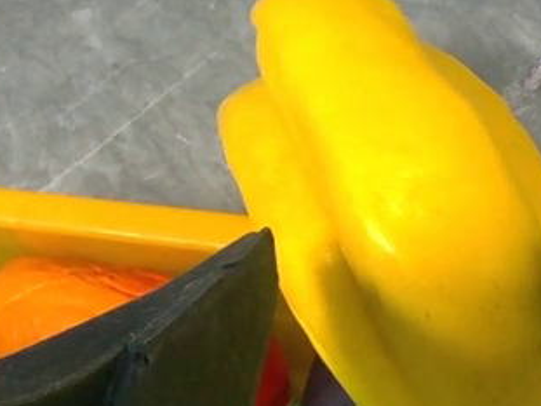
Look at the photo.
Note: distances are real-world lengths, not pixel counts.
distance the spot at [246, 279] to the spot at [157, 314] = 29 mm
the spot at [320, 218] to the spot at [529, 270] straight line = 50 mm
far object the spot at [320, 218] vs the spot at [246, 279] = the spot at [320, 218]
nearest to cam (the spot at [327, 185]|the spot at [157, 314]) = the spot at [157, 314]
